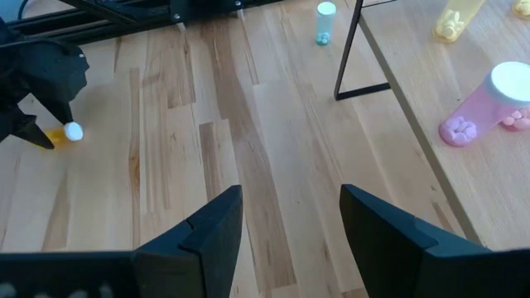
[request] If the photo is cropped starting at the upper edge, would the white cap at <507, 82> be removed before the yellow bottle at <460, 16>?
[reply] no
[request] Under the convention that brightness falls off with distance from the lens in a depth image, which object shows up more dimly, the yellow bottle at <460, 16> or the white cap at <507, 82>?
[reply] the yellow bottle
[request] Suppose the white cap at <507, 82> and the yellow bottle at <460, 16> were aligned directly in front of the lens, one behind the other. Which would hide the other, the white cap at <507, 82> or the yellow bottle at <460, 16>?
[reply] the white cap
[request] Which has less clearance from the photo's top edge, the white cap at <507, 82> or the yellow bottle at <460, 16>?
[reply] the yellow bottle
